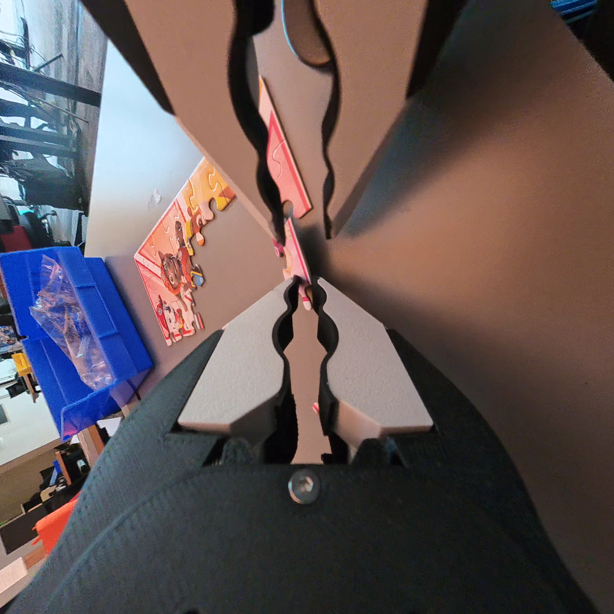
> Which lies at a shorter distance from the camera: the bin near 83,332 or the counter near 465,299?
The counter
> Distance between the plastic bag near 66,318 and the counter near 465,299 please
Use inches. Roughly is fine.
18 inches
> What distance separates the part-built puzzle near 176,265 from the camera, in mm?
260 millimetres
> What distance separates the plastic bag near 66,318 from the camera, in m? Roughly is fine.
0.35 metres
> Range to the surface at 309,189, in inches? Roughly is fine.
6 inches
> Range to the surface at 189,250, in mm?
236 millimetres
